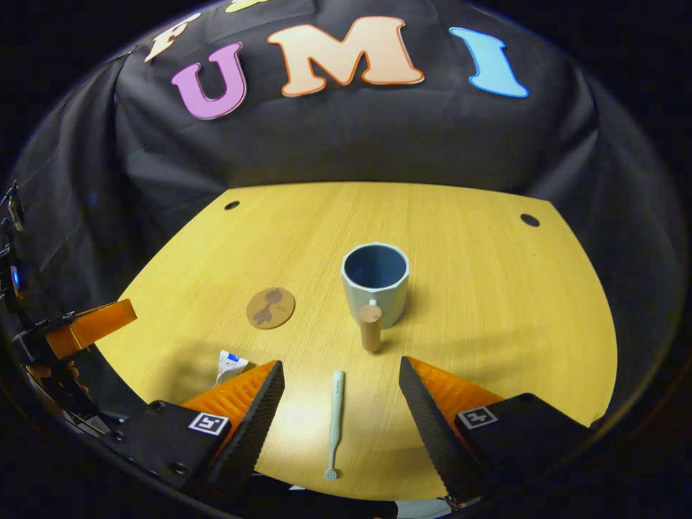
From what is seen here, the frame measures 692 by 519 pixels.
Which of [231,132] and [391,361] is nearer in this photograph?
[391,361]

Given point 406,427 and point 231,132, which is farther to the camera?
point 231,132

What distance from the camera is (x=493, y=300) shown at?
30.2 centimetres

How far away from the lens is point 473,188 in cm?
58.8

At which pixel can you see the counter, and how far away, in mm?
(490, 288), 320 mm

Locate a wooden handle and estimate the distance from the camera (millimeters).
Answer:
(370, 326), 212 millimeters

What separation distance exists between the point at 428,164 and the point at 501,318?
1.616ft

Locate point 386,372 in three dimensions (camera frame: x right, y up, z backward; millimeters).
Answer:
(50, -156, -252)

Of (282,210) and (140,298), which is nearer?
(140,298)

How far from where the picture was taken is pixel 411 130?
506mm

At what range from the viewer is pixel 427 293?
33.8cm

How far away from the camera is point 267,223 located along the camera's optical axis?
0.564 meters

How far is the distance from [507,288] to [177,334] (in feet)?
1.880

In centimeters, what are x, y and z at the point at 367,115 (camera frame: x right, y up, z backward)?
(5.8, 42.5, -49.8)

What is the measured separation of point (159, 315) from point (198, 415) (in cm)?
43.8

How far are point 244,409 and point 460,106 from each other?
0.701 m

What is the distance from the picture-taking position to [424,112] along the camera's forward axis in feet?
1.497

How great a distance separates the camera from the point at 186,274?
1.443 feet

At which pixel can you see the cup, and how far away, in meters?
[375,282], 0.333 meters

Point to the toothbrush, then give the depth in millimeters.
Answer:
(334, 424), 201 millimeters

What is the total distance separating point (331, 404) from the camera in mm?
227
